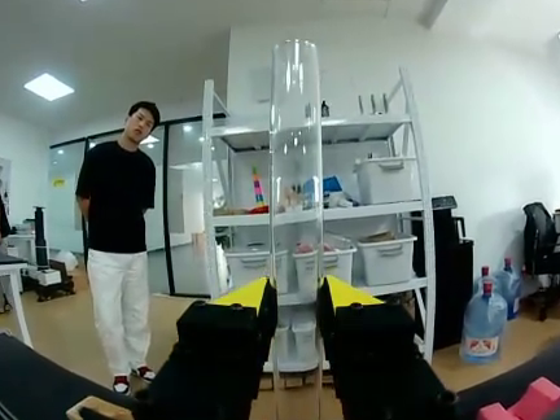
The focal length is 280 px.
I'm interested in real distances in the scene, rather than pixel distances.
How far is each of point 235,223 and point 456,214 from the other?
1.52 metres

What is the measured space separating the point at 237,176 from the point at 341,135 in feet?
2.41

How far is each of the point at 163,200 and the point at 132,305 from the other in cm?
221.3

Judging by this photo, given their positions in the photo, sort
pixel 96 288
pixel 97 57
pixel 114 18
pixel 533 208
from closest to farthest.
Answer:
pixel 96 288 < pixel 533 208 < pixel 114 18 < pixel 97 57

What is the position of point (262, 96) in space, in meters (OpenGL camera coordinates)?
(-0.138, 0.820, -1.872)

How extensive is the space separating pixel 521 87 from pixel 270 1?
2324 millimetres

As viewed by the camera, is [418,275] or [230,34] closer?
[418,275]

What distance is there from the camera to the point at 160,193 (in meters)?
3.37

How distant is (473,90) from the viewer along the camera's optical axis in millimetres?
1639

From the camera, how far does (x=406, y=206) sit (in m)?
1.27

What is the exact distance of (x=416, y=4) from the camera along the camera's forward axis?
4.942ft

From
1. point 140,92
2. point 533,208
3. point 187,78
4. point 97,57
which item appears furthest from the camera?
point 140,92

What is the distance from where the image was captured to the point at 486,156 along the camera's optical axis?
5.351ft

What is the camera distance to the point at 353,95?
5.900ft

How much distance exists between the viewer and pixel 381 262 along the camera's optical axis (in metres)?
1.27

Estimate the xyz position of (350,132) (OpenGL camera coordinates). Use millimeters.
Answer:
(421, 460, -1556)

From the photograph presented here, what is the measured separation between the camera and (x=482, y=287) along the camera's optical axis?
1.19 metres

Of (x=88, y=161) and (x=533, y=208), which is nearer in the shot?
(x=88, y=161)

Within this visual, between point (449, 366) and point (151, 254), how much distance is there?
3.56 meters

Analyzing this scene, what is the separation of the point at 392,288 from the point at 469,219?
0.97 metres

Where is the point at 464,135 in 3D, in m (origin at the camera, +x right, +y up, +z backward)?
(1.383, 0.533, -1.662)

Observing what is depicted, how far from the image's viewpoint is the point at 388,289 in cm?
125.6

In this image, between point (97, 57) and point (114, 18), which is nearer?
point (114, 18)
